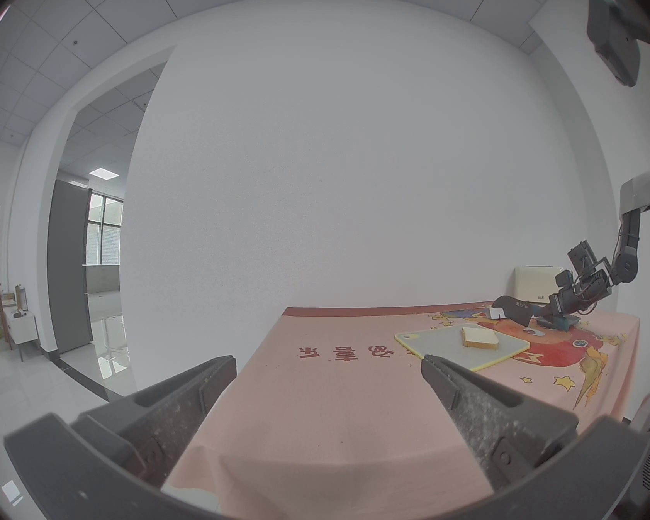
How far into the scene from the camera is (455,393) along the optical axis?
64 mm

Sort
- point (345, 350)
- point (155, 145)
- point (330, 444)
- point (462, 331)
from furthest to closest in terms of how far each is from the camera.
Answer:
point (155, 145)
point (462, 331)
point (345, 350)
point (330, 444)

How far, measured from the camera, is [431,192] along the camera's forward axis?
0.722m

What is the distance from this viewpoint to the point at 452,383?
68mm

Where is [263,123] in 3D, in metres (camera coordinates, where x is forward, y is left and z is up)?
(0.679, 0.237, 0.537)

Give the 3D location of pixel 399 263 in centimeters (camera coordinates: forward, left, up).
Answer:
(71.5, -27.3, -1.1)

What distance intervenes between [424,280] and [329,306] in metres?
0.373

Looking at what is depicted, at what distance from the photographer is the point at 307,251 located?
0.706 m

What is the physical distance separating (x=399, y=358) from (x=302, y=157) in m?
0.702

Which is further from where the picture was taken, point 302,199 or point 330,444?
point 302,199

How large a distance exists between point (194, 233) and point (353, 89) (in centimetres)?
88.2

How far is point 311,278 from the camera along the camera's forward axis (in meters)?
0.705

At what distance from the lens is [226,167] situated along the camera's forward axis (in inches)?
26.76

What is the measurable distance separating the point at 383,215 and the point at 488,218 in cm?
50.4

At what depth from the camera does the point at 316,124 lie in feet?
2.271

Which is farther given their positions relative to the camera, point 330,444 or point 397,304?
point 397,304

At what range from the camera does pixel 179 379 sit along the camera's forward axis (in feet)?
0.201

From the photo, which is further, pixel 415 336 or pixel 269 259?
pixel 269 259

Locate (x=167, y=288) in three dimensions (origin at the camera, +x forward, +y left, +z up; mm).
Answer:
(680, 635, -115)

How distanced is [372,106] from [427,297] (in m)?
0.803

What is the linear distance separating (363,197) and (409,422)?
67.9 cm

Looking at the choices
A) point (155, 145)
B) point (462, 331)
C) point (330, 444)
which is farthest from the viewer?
point (155, 145)

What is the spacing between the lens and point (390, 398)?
0.215 metres
